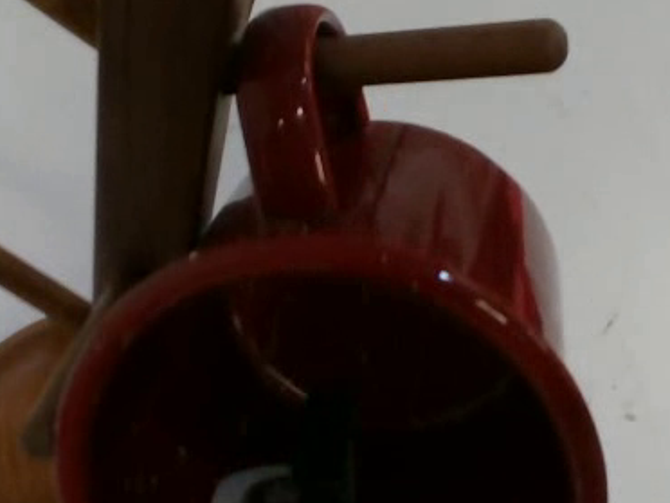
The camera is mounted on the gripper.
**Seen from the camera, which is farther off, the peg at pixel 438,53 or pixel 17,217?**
pixel 17,217

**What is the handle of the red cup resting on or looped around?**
The handle is looped around a wooden peg sticking out from a wooden post.

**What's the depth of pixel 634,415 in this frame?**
48.7 centimeters

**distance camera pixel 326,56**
19.0 centimeters

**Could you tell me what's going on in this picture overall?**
A shiny red mug hangs by its handle from a peg on a dark wooden post, with its open mouth facing the camera. More wooden parts show at the left, and the background is a plain pale surface. The lighting is dim, so the inside of the mug looks very dark.

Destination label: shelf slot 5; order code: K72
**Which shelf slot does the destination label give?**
Shelf slot 5

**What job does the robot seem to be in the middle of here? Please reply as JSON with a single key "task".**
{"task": "hanging a mug on a wooden rack or taking it off"}

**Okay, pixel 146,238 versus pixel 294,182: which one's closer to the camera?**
pixel 294,182

